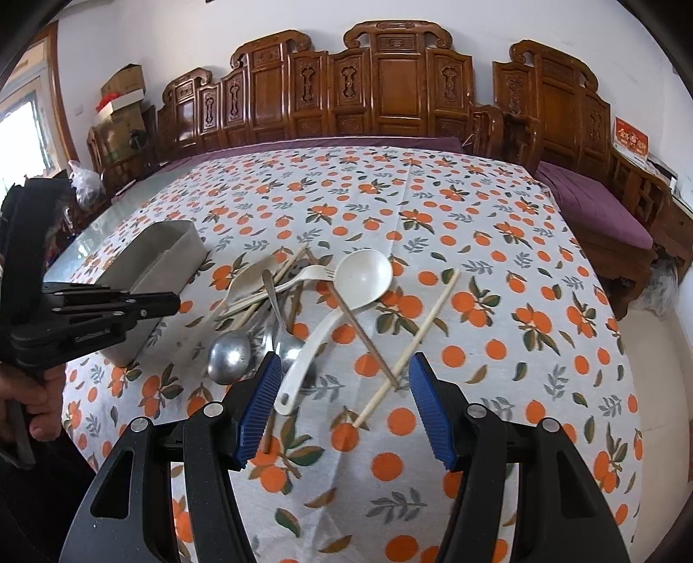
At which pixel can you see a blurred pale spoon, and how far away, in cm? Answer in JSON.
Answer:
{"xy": [246, 277], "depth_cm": 28.9}

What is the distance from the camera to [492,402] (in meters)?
0.172

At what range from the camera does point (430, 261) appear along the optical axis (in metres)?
0.290

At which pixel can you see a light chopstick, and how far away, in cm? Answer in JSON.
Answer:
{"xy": [415, 341], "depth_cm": 21.4}

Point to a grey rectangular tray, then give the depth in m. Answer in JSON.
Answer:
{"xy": [164, 256], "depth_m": 0.258}

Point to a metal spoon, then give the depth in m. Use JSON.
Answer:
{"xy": [229, 357], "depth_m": 0.212}

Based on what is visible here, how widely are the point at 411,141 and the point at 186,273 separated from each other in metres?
1.063

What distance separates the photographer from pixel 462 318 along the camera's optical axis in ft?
0.759

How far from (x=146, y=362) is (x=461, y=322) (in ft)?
1.064

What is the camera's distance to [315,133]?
47.31 inches

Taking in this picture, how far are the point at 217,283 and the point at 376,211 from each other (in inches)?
9.40

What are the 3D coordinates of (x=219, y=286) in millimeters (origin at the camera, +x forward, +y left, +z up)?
(293, 149, 8)

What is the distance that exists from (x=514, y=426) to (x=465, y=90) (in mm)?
1362

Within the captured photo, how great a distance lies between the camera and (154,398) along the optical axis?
19.2 centimetres

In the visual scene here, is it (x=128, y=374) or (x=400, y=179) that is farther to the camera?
(x=400, y=179)

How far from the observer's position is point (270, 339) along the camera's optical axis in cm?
23.4

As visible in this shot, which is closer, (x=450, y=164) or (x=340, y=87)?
(x=450, y=164)

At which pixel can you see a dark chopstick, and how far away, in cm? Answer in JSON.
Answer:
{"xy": [364, 338], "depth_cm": 22.7}

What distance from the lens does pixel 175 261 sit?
27.7cm

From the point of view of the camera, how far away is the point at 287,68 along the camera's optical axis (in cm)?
102.5

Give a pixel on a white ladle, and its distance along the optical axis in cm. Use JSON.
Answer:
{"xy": [364, 277], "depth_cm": 25.3}

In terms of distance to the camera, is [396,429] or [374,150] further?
[374,150]

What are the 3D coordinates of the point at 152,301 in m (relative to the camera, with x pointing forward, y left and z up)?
(0.169, 0.150, -0.007)
